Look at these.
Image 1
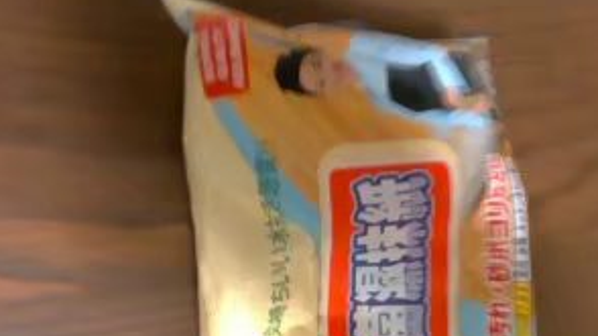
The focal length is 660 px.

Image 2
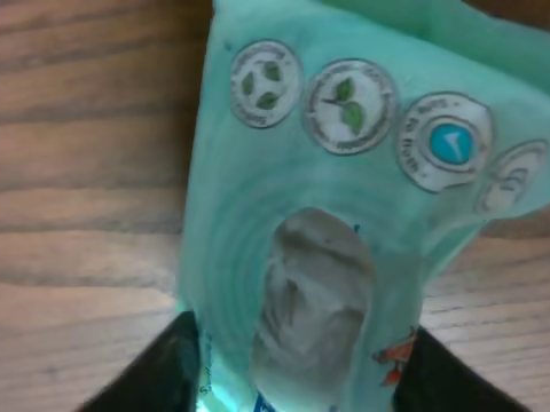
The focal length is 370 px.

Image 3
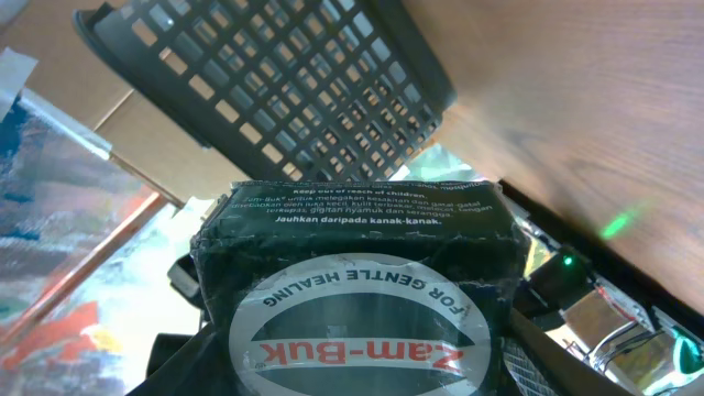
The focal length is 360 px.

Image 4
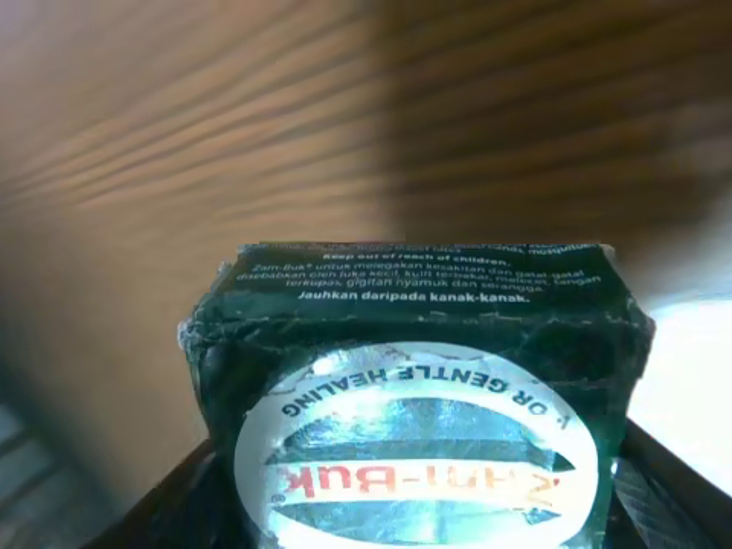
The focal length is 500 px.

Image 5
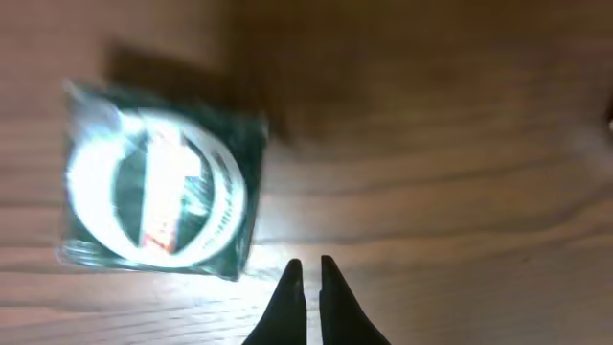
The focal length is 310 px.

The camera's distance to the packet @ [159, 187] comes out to 0.104 metres.
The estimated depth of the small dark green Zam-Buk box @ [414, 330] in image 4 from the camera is 0.059 metres.
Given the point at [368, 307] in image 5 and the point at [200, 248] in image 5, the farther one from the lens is the point at [368, 307] in image 5.
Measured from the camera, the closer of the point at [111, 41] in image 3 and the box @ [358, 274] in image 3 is the box @ [358, 274] in image 3.
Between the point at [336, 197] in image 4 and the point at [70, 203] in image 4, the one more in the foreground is the point at [336, 197] in image 4.
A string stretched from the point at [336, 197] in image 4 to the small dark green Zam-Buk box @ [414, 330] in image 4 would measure 0.077 metres.
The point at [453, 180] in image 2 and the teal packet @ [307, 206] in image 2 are 0.028 metres apart.
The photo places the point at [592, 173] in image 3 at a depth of 0.326 metres.
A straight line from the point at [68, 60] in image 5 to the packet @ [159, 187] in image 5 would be 0.061 metres long.
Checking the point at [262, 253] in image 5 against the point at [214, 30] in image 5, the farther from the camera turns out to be the point at [262, 253] in image 5.
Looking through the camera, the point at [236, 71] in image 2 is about 0.071 metres away.
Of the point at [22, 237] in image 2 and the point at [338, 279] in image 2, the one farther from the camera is the point at [22, 237] in image 2.
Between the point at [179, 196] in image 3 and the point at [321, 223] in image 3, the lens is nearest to the point at [321, 223] in image 3.
